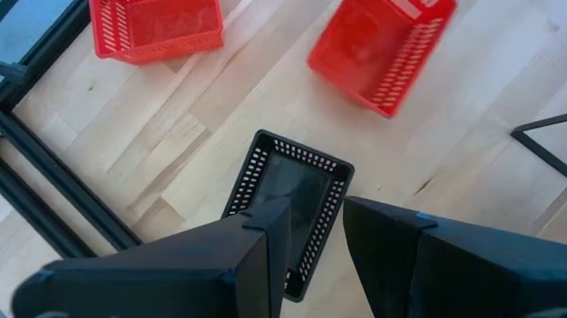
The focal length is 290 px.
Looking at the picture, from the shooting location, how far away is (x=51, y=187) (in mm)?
379

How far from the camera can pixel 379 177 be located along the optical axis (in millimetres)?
352

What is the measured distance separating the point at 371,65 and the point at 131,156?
1.071ft

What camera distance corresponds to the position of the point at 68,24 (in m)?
0.388

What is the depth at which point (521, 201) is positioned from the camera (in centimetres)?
33.3

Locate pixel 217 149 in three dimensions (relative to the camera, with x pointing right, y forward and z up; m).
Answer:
(-0.083, 0.373, 0.013)

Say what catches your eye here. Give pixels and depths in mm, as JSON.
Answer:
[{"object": "black basket", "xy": [305, 185], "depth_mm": 354}]

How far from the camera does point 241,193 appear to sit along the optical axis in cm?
32.9

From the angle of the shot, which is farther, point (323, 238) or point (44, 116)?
point (44, 116)

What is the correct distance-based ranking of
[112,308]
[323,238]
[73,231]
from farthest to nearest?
[73,231] → [323,238] → [112,308]

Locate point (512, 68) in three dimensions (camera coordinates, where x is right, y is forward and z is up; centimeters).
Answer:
(27.2, 34.3, 10.8)

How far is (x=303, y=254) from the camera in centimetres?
34.3

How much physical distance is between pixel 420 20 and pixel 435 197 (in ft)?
0.704

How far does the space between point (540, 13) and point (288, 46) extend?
30.1cm

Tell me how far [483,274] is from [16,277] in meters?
0.520

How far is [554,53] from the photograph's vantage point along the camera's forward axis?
339 mm

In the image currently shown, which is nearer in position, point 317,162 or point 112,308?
point 112,308

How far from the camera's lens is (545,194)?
0.331 metres
